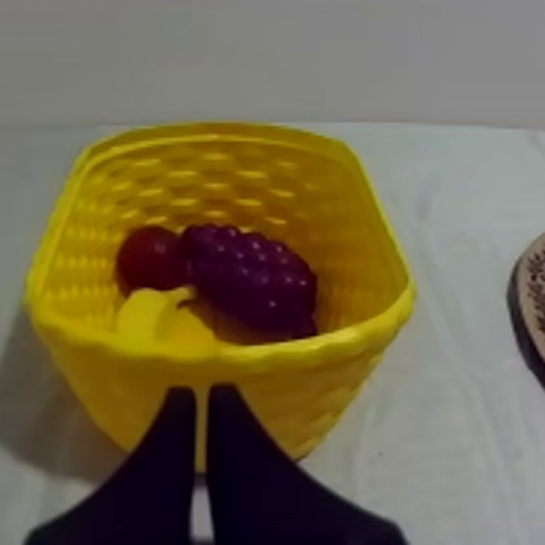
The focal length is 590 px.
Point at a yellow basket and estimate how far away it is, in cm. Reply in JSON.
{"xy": [116, 377], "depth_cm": 25.0}
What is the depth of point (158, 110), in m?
0.664
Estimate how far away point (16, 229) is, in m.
0.501
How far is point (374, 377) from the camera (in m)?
0.355
